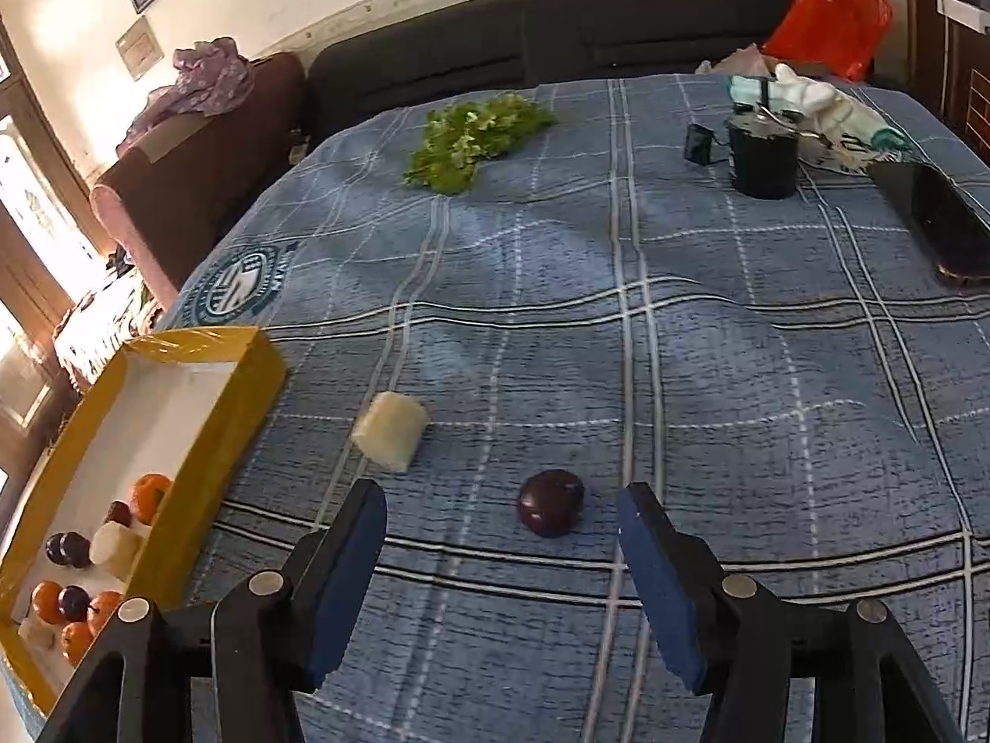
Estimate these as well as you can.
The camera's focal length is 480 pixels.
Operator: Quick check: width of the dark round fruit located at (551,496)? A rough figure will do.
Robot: 1 in
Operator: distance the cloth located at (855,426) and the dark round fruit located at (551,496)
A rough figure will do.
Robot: 5 in
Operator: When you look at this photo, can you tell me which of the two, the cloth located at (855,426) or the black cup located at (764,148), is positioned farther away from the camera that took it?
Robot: The black cup
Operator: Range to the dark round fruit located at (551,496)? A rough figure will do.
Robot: 7 in
